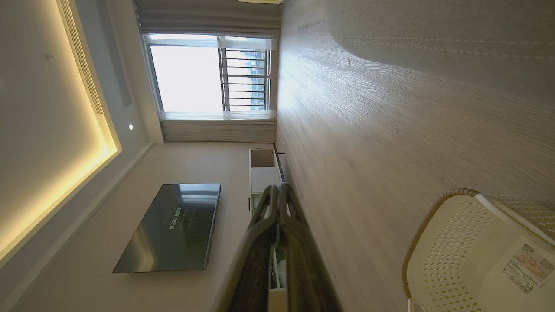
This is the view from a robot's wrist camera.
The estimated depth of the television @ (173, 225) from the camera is 2.03 m.
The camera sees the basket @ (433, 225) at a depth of 0.39 m.
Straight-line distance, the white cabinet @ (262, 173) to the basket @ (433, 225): 1.93 m.
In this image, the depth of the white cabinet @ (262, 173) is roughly 2.27 m.
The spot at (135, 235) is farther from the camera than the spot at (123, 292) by 0.35 m.
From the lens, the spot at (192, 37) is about 3.17 m away.
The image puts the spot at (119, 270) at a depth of 1.64 m.
